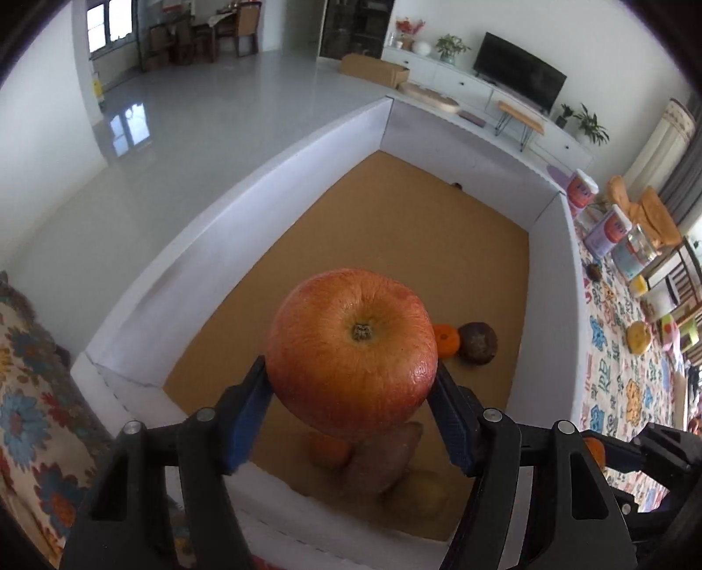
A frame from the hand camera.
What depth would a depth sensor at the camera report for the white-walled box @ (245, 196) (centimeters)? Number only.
18.1
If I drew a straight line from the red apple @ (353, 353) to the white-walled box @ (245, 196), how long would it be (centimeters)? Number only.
15.3
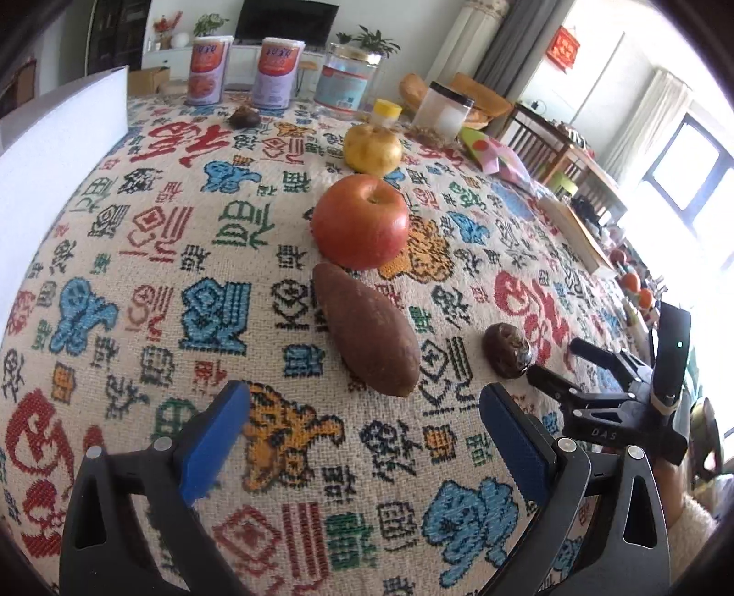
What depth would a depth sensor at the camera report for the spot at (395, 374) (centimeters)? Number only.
13.3
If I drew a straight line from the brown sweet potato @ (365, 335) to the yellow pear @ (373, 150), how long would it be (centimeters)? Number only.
21.4
